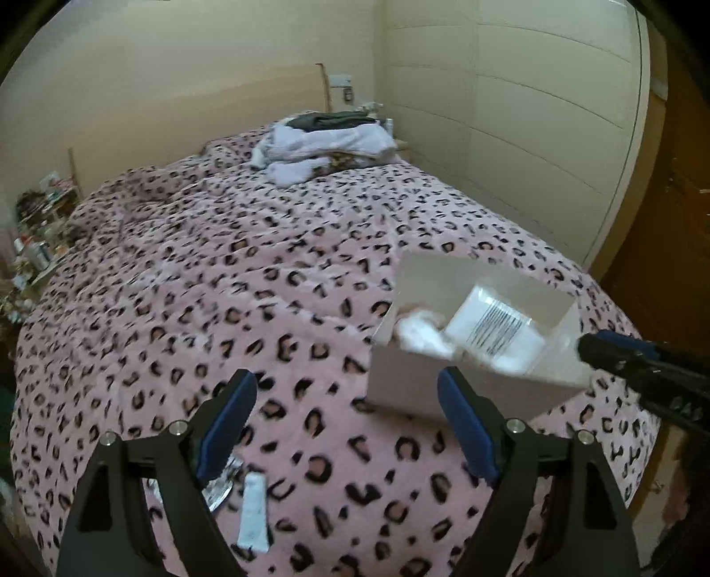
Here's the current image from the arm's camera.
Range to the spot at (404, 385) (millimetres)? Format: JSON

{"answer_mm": 246}

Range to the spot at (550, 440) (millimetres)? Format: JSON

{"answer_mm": 60}

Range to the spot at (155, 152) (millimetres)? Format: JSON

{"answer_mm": 1066}

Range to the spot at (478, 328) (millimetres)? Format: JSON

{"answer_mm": 234}

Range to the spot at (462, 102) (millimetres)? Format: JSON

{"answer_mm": 1052}

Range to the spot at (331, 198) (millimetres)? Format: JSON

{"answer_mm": 733}

